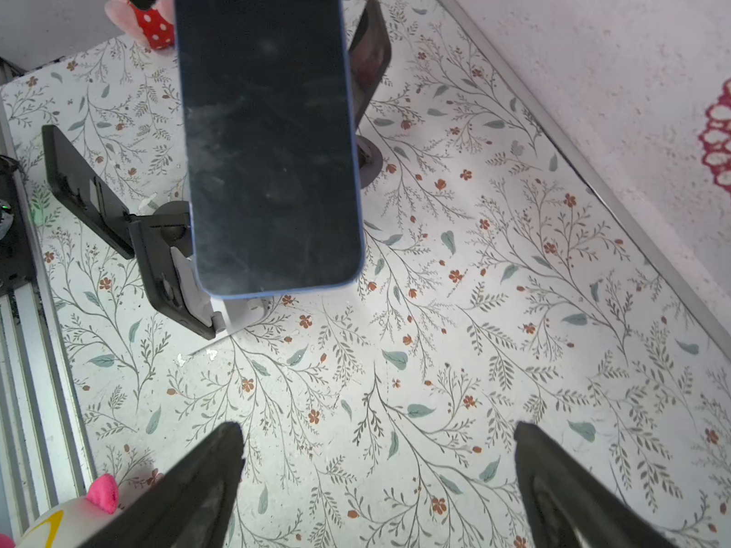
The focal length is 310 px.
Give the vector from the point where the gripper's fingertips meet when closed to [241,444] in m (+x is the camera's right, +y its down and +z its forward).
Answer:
(-0.042, 0.002, 0.004)

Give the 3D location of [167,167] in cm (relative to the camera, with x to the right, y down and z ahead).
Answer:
(-28.8, -14.7, 45.9)

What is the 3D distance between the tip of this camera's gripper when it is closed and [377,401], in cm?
28.5

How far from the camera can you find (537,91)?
473mm

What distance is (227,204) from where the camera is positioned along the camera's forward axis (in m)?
0.13

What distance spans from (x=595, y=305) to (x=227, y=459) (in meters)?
0.44

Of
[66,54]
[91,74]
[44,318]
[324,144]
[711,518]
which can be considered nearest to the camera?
[324,144]

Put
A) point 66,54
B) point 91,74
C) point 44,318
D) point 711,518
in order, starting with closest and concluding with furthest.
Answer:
point 711,518 < point 44,318 < point 91,74 < point 66,54

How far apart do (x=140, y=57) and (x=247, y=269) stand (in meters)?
0.60

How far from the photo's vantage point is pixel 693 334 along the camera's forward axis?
36.1 cm

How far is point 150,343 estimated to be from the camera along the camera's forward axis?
39.7cm

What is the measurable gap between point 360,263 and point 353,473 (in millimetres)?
312

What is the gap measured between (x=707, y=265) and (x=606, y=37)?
30.0cm

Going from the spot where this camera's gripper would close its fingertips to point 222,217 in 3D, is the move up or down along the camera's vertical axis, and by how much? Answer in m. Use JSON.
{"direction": "up", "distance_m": 0.070}

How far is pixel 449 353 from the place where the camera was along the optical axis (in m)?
0.37

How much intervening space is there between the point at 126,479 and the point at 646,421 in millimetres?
594

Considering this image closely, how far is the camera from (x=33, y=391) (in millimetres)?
395

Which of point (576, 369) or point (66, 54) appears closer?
point (576, 369)

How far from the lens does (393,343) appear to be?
1.245 ft

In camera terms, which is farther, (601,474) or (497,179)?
(497,179)

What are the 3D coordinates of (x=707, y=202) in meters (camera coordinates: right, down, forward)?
(0.407, -0.079, 0.342)

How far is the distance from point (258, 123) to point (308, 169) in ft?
0.09

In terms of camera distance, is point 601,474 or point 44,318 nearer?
point 601,474

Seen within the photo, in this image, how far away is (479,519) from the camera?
1.083ft

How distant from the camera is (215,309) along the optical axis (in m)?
0.40

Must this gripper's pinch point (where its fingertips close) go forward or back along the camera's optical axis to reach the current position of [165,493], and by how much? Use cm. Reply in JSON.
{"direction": "back", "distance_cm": 2.7}

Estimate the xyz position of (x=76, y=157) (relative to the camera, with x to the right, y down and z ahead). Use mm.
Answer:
(-280, -106, 307)
